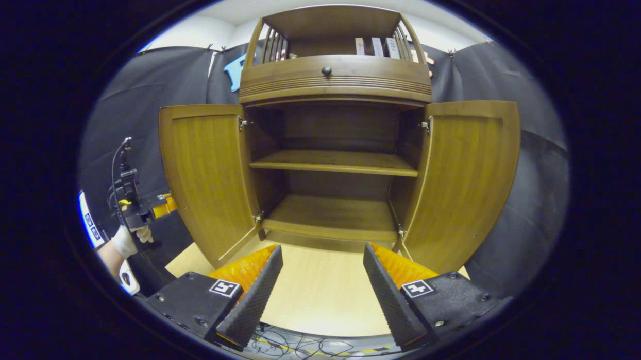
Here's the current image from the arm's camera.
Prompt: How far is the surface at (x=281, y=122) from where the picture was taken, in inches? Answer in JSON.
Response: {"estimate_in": 29.1}

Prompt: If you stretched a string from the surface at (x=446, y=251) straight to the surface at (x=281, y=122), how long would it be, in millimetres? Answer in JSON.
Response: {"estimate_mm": 846}

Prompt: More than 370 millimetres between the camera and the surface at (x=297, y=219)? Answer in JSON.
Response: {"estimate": true}

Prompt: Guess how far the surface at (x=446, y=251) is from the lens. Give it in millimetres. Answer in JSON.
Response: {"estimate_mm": 245}

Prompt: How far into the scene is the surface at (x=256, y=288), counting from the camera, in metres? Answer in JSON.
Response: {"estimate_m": 0.075}

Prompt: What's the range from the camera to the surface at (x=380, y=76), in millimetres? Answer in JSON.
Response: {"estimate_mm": 337}

